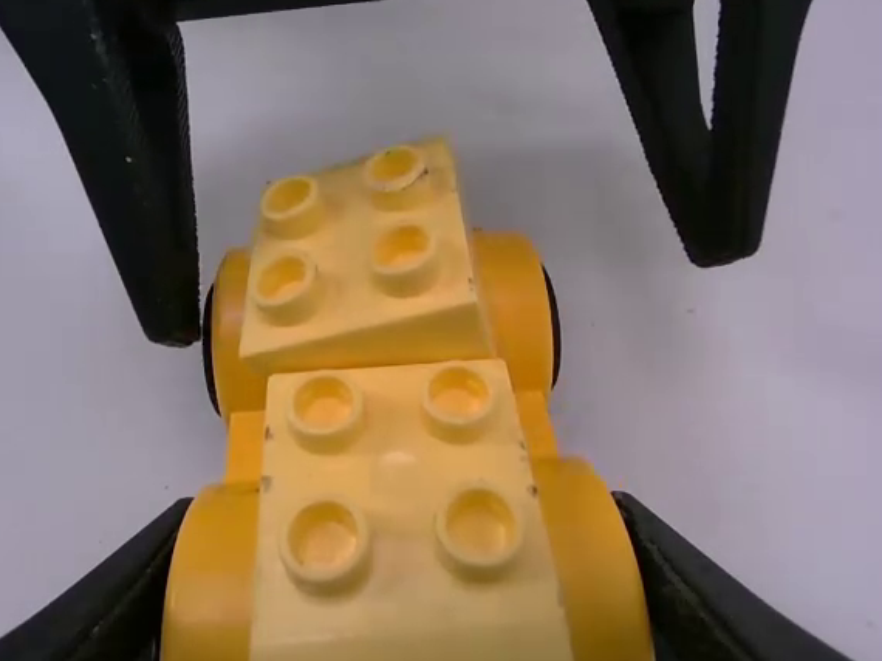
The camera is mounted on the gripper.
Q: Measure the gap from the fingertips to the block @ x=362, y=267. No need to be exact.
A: About 4 cm
